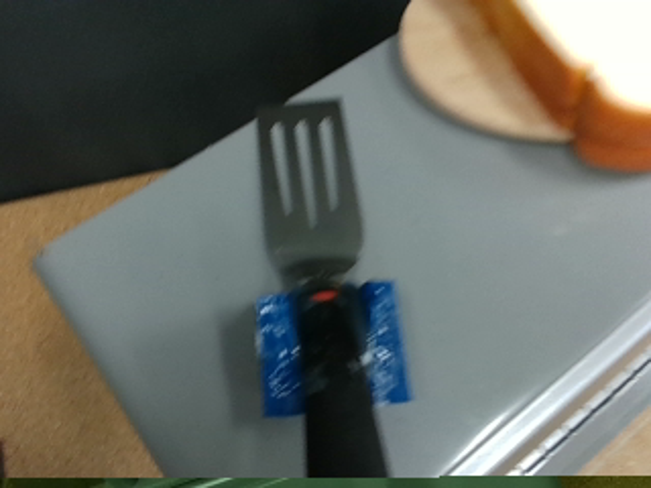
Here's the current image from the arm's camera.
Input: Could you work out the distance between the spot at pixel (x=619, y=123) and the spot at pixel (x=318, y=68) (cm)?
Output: 31.8
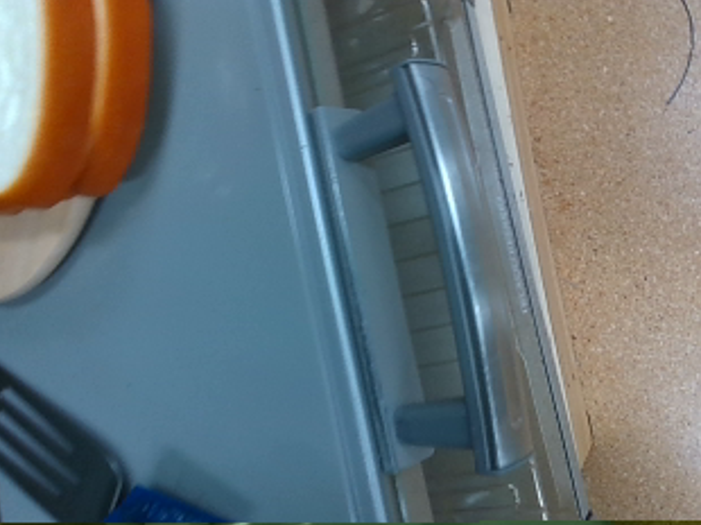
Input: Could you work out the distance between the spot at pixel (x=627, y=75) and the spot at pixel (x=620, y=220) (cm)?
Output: 9.0
